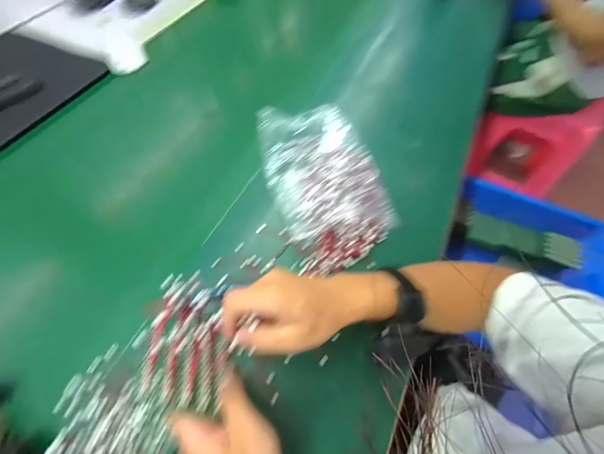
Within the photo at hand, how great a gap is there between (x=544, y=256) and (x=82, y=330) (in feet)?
3.696

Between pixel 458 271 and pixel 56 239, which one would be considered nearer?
pixel 458 271

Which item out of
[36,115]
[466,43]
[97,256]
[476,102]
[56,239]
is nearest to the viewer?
[36,115]

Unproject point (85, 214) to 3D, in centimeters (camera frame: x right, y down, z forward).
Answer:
(-47.7, -2.8, 64.8)

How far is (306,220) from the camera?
0.398 m

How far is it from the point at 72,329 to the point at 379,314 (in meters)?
0.692

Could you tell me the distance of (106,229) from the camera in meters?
0.687

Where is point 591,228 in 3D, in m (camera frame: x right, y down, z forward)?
(0.727, 0.004, 0.740)

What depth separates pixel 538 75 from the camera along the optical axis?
2.989 ft

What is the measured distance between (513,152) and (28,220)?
1586 millimetres

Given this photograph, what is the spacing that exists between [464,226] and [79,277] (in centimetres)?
94.5

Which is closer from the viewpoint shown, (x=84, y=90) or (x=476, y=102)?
(x=84, y=90)

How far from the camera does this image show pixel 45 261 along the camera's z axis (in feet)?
1.950

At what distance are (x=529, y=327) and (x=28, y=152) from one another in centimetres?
80.2

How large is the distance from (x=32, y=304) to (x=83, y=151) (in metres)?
0.325

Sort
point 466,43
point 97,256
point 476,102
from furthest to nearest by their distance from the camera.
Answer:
point 476,102 → point 466,43 → point 97,256

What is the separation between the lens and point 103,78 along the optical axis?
59.4 cm

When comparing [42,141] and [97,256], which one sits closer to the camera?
[42,141]

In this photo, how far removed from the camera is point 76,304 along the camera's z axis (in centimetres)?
64.3

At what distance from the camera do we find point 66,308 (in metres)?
0.632

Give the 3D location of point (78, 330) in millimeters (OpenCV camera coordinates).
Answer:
(-496, 229, 654)

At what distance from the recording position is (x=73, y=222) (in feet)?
2.056

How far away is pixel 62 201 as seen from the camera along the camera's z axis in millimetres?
603
